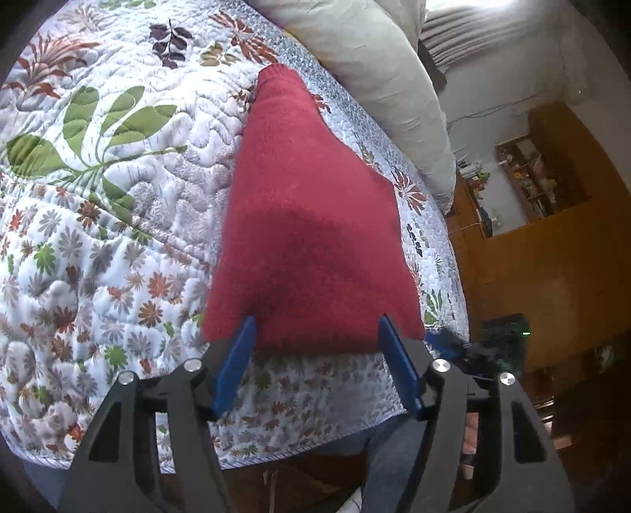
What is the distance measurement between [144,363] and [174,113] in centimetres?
16.9

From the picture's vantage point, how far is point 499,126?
73.59 inches

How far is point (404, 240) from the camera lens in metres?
0.48

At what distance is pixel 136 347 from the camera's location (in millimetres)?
92

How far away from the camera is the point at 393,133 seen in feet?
2.51

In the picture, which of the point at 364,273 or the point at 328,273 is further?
the point at 364,273

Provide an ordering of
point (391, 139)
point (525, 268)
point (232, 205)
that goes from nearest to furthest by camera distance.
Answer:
1. point (232, 205)
2. point (391, 139)
3. point (525, 268)

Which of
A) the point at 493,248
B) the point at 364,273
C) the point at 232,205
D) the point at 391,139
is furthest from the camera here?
the point at 493,248

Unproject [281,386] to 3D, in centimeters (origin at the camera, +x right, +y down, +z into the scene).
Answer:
(-2.6, 9.3, 16.2)

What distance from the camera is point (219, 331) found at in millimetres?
118

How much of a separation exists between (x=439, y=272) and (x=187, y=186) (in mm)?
669

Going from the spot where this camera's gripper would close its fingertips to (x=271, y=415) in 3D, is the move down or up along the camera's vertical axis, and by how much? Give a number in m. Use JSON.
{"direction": "down", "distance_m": 0.083}

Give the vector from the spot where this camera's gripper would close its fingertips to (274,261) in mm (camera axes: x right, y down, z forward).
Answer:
(-24, -34, 7)

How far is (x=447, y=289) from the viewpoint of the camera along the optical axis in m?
0.67

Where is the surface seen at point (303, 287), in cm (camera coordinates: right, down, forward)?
(-0.8, 1.7, 15.0)

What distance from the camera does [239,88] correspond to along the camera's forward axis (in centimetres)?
20.5

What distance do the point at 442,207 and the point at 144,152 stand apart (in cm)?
132.2

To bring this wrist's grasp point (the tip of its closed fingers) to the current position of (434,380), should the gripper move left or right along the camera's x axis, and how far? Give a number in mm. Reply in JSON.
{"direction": "right", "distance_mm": 41}

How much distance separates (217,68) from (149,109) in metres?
0.14

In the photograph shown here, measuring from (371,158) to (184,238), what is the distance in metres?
0.54

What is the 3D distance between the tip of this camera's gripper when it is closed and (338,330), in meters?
0.04

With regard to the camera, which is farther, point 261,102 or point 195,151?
point 261,102

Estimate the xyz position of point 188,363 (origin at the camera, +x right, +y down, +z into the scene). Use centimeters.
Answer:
(-4.8, 3.8, 7.5)

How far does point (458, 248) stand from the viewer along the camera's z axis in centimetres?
188.6

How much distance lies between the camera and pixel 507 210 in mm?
2090

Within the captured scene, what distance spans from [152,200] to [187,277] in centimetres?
5.2

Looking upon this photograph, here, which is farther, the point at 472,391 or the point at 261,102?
the point at 261,102
